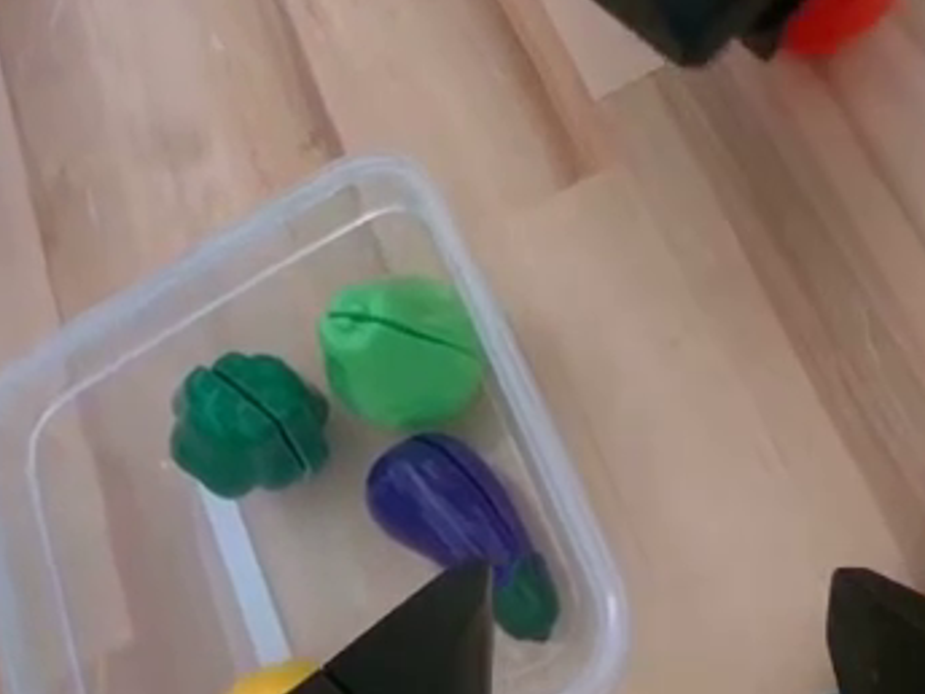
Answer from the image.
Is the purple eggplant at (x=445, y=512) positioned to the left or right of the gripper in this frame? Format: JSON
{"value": "left"}
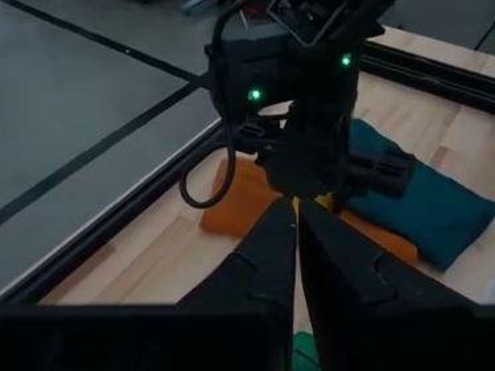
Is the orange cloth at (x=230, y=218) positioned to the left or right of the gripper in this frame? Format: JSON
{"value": "left"}
